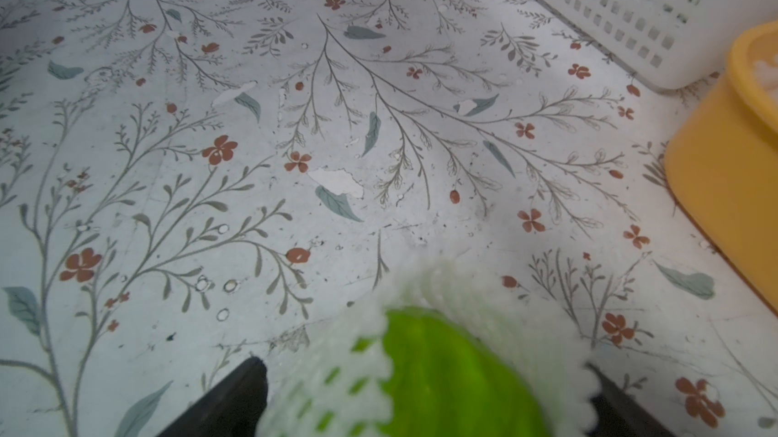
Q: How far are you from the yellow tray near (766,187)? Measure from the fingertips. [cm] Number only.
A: 15.7
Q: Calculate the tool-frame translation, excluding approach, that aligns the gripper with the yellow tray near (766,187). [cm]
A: right 14.3 / up 3.7
